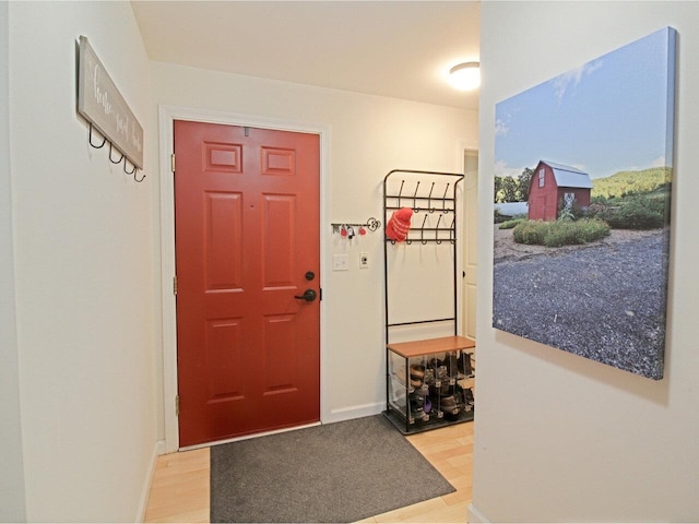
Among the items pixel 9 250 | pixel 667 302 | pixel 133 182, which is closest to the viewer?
pixel 9 250

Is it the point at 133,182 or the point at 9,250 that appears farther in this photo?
the point at 133,182

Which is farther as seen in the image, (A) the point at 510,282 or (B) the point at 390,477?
(B) the point at 390,477

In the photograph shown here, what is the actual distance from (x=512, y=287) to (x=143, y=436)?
1880 millimetres

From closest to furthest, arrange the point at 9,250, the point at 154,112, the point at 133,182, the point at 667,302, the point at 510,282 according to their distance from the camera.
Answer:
the point at 9,250 → the point at 667,302 → the point at 510,282 → the point at 133,182 → the point at 154,112

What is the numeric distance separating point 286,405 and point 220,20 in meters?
2.29

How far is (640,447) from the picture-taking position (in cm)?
111

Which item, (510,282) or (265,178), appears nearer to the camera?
(510,282)

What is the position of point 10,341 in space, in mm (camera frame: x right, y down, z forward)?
(-611, 143, 714)

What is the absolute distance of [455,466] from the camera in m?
2.28

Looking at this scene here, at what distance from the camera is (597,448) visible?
1.23 m

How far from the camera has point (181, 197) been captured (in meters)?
2.40

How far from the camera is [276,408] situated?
8.78ft

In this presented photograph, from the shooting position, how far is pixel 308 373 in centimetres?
276

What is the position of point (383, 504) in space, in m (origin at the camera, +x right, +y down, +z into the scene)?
(0.17, 1.19, 1.95)

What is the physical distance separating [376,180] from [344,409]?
5.47 ft

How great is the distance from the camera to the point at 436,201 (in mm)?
3068

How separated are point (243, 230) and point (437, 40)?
1.56 m

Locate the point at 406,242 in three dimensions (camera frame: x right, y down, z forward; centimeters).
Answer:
(43, -14, 297)

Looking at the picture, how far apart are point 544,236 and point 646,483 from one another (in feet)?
2.49

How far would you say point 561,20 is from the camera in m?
1.30

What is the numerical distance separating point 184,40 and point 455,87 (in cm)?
167

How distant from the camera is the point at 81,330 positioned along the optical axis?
1.07 m
